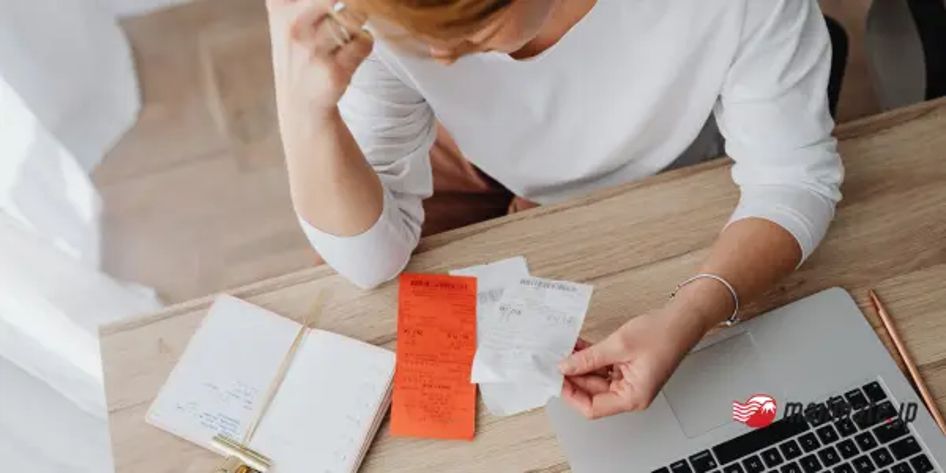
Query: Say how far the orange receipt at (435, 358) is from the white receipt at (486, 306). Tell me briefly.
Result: 0.07 meters or so.
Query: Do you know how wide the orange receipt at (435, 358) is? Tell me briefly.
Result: 0.07 meters wide.
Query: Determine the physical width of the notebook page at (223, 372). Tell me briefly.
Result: Somewhere near 0.09 meters.
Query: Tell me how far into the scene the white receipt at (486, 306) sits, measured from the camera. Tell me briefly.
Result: Close to 1.35 meters.
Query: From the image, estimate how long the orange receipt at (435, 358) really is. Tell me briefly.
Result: About 0.16 meters, I think.
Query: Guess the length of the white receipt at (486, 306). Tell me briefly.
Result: Roughly 0.15 meters.
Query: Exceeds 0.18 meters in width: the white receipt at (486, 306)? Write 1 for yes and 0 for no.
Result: 0
